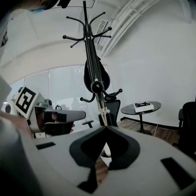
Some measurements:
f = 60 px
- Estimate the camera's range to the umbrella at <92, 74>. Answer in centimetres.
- 21.9 centimetres, roughly.
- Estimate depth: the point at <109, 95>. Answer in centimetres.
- Roughly 25.2 centimetres from the viewpoint.
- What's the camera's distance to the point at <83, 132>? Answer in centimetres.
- About 8.2 centimetres from the camera.
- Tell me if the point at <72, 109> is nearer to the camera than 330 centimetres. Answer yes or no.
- Yes.
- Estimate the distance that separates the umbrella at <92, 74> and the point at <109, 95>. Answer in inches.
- About 4.5 inches.
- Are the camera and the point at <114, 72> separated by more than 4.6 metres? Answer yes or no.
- No.
